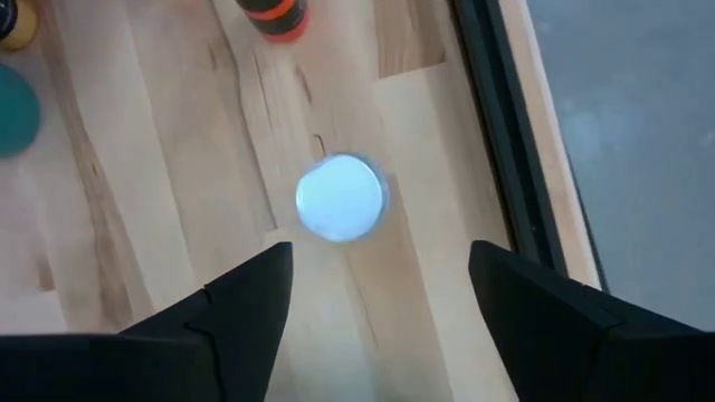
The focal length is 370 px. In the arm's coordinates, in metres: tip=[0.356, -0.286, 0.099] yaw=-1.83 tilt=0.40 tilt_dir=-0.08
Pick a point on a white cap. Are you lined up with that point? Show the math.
White cap: pixel (343, 191)
Where the gripper would land: (387, 235)
Error right in the picture ≈ -0.015 m
Error up in the picture ≈ 0.020 m
Picture right, in the arm's axes = (cos(yaw), sin(yaw)) = (cos(-1.83), sin(-1.83)) = (-0.256, -0.967)
Picture up, in the arm's axes = (-sin(yaw), cos(yaw)) = (0.967, -0.256)
Move = error right × picture right + error up × picture up = -0.015 × (-0.256, -0.967) + 0.020 × (0.967, -0.256) = (0.023, 0.009) m
Goal = tip + move = (0.356, -0.286) + (0.023, 0.009) = (0.379, -0.277) m
Distance to move = √(0.023² + 0.009²) = 0.025 m
Lined up (within 0.02 m)? 0.025 ≥ 0.02, so no
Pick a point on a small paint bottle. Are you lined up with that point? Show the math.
Small paint bottle: pixel (279, 17)
Where the gripper would land: (387, 235)
Error right in the picture ≈ -0.053 m
Error up in the picture ≈ 0.110 m
Picture right, in the arm's axes = (cos(yaw), sin(yaw)) = (cos(-1.83), sin(-1.83)) = (-0.256, -0.967)
Picture up, in the arm's axes = (-sin(yaw), cos(yaw)) = (0.967, -0.256)
Move = error right × picture right + error up × picture up = -0.053 × (-0.256, -0.967) + 0.110 × (0.967, -0.256) = (0.120, 0.023) m
Goal = tip + move = (0.356, -0.286) + (0.120, 0.023) = (0.476, -0.263) m
Distance to move = √(0.120² + 0.023²) = 0.122 m
Lined up (within 0.02 m)? 0.122 ≥ 0.02, so no
